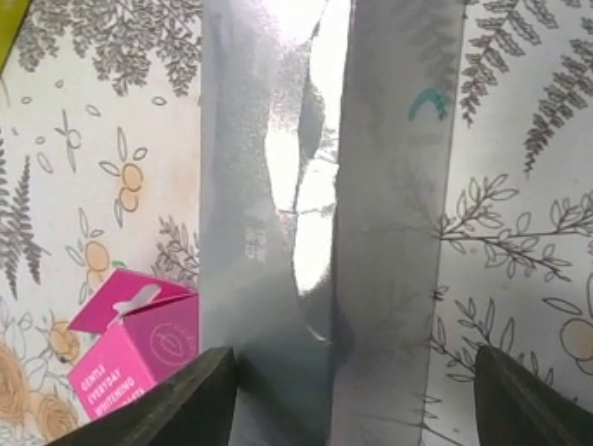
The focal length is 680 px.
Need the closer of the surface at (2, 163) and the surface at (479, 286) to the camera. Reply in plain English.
Pretty sure it's the surface at (479, 286).
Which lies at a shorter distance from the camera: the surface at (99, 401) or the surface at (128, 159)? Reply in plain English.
Closer: the surface at (99, 401)
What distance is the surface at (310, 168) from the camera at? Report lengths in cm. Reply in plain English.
Close to 13.0 centimetres.
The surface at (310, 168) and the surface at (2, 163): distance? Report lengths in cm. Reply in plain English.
18.7 centimetres or so.
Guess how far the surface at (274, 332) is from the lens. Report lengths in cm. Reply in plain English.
14.2 centimetres or so.
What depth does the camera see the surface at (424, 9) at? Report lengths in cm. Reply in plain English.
The depth is 14.0 centimetres.
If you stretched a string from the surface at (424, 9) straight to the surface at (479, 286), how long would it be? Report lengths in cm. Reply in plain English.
Around 6.4 centimetres.
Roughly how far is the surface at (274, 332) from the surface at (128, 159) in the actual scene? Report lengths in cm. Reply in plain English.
About 11.0 centimetres, straight-line.
